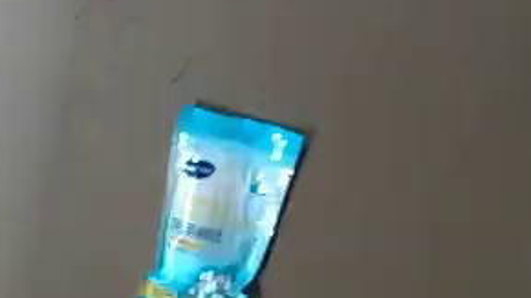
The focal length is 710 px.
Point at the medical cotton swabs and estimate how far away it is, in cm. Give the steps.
Position in the image: (218, 223)
Opposite edges: (164, 212), (273, 238)
Apparent size = √((273 − 164)² + (238 − 212)²) = 112 px
Actual size ≈ 8.6 cm
Distance from the camera = focal length × actual size / apparent size = 710 × 8.6 / 112 = 54.5 cm
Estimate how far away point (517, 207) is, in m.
0.54
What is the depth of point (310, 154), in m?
0.53
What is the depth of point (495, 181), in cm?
53.3
